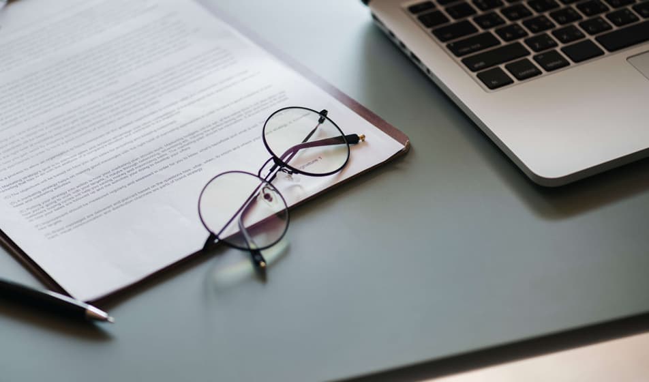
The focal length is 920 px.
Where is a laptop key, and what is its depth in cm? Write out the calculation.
Position in the image: (495, 56)
Edges: (464, 64), (526, 49)
Apparent size = √((526 − 464)² + (64 − 49)²) = 64 px
Actual size ≈ 4.0 cm
Depth = focal length × actual size ÷ apparent size = 920 × 4.0 ÷ 64 = 57.5 cm
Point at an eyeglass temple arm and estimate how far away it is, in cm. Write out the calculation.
Position in the image: (313, 144)
Edges: (260, 169), (363, 135)
Apparent size = √((363 − 260)² + (169 − 135)²) = 108 px
Actual size ≈ 6.5 cm
Depth = focal length × actual size ÷ apparent size = 920 × 6.5 ÷ 108 = 55.4 cm
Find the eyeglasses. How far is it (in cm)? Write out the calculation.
Position in the image: (257, 195)
Edges: (206, 248), (329, 119)
Apparent size = √((329 − 206)² + (248 − 119)²) = 178 px
Actual size ≈ 10.1 cm
Depth = focal length × actual size ÷ apparent size = 920 × 10.1 ÷ 178 = 52.2 cm
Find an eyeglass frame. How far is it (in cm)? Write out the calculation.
Position in the image: (272, 176)
Edges: (208, 250), (332, 120)
Apparent size = √((332 − 208)² + (250 − 120)²) = 180 px
Actual size ≈ 10.4 cm
Depth = focal length × actual size ÷ apparent size = 920 × 10.4 ÷ 180 = 53.2 cm
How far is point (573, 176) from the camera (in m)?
0.521
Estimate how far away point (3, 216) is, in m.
0.515
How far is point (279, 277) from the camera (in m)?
0.494
